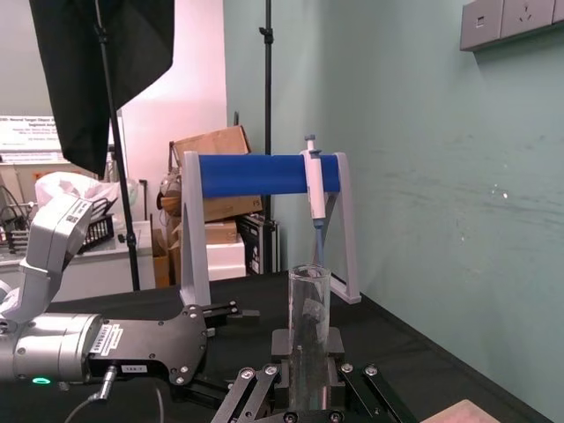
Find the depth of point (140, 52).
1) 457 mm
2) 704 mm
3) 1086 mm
3
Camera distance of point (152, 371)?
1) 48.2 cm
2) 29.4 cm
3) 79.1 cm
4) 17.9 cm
2
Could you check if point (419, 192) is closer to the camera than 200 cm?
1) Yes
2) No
1
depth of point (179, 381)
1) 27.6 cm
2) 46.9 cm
1
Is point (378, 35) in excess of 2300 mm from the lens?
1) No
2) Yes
1
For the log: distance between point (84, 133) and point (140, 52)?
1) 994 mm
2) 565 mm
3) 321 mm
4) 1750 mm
3
